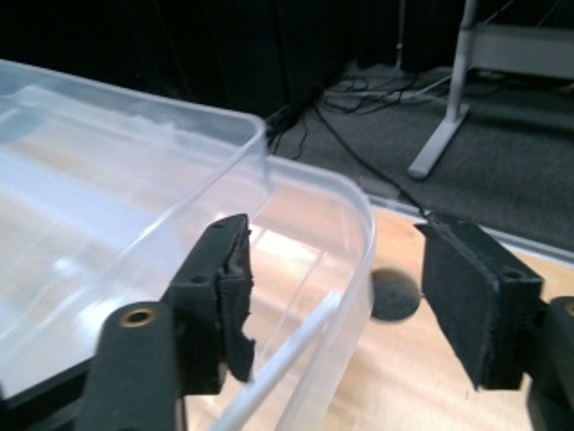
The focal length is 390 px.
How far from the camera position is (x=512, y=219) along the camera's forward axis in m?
1.172

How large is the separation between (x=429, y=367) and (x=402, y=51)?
75.16 inches

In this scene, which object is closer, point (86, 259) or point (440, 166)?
point (86, 259)

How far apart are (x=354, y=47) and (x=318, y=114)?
488 millimetres

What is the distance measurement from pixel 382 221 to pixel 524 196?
1115 mm

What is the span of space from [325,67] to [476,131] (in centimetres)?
73.6

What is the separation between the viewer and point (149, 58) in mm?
1391

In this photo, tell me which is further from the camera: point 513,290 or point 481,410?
point 481,410

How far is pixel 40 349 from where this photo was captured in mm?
302

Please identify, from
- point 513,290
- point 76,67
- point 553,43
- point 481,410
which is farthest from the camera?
point 76,67

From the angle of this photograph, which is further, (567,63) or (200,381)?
(567,63)

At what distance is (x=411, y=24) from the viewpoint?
5.801ft

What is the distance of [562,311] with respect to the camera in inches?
2.49

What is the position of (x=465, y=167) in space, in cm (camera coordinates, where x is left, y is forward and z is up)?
(-63.9, 136.2, 17.0)

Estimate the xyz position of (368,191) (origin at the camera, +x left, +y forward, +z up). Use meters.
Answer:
(-0.288, 1.360, 0.085)

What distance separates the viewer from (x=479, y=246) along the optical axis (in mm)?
80

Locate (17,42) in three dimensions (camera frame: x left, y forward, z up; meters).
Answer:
(0.840, 1.250, 0.540)

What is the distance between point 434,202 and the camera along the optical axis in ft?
4.174

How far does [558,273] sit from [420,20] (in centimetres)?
177.2

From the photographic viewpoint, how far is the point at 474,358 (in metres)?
0.077

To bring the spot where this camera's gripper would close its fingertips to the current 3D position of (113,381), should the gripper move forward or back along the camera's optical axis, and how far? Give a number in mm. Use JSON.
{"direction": "back", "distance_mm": 58}

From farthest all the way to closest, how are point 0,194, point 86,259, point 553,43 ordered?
point 553,43 → point 0,194 → point 86,259

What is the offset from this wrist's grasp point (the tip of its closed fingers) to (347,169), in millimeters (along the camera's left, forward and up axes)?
(-214, 1359, 180)

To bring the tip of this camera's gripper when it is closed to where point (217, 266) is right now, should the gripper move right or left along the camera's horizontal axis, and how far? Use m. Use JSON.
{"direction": "left", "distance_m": 0.028}

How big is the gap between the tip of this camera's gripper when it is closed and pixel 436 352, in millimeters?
191

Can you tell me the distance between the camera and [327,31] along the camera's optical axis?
67.17 inches

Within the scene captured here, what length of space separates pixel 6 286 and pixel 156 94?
4.126 feet
